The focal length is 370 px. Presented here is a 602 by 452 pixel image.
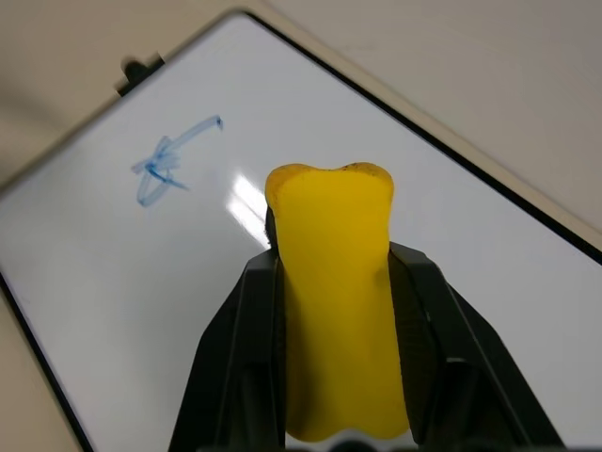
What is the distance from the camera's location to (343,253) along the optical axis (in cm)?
8.7

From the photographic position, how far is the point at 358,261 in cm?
8.8

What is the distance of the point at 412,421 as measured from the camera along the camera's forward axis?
3.01 inches

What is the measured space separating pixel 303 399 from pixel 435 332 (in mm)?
37

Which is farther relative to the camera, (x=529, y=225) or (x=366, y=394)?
(x=529, y=225)

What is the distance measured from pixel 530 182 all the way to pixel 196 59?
185mm

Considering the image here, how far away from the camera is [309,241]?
88mm

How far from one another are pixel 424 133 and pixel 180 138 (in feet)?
0.412

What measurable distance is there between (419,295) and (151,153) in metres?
0.164

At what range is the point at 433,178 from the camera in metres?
0.174

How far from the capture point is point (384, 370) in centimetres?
8.6

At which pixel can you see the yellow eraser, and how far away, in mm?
(338,312), 86 mm

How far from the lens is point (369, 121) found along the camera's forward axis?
0.187 meters

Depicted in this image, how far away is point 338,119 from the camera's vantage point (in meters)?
0.188

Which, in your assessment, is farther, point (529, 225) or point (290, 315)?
point (529, 225)

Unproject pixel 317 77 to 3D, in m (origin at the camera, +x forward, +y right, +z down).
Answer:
(0.198, 0.011, -0.079)

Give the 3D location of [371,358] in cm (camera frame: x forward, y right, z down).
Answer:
(8.5, 1.7, 3.1)
